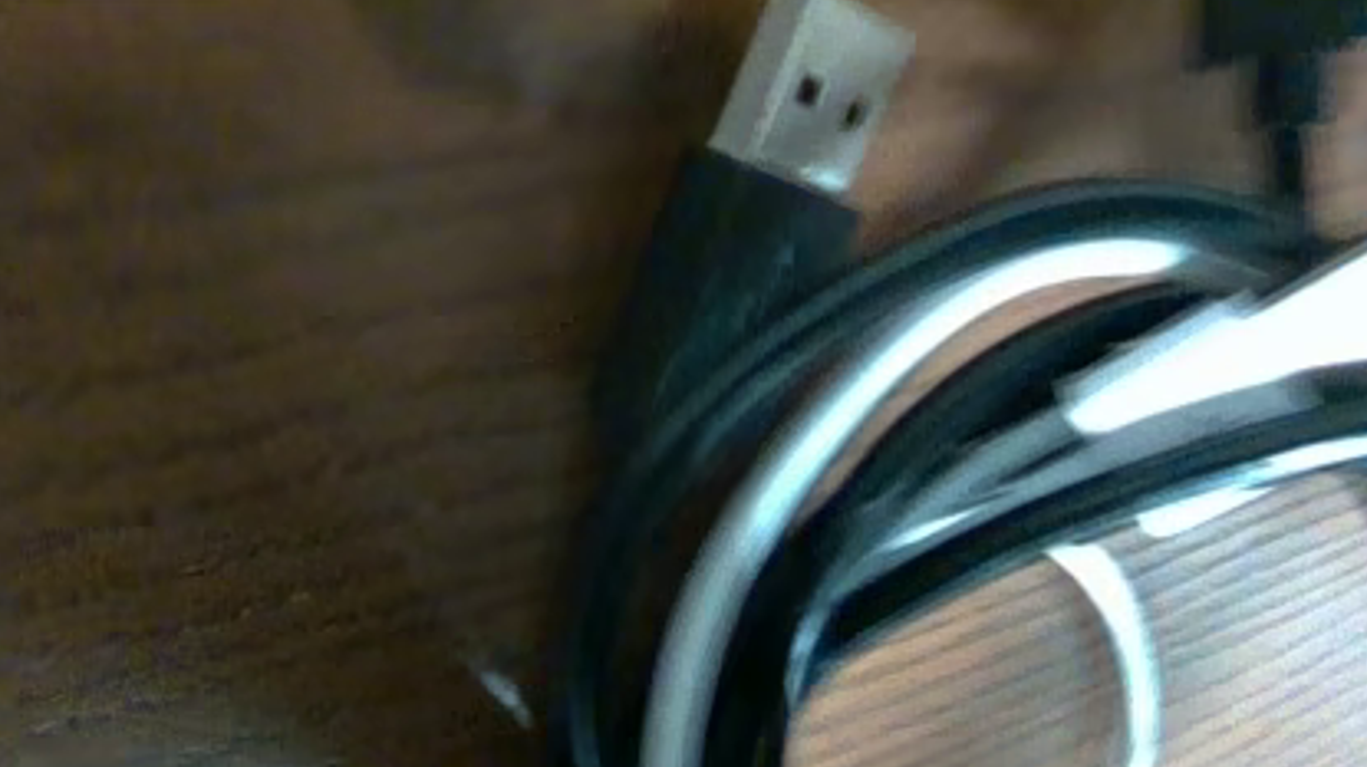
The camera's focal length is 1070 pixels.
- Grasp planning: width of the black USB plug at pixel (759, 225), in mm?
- approx. 15 millimetres
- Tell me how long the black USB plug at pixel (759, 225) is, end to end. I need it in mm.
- approx. 35 millimetres
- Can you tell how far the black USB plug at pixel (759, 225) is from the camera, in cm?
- approx. 8.6 centimetres
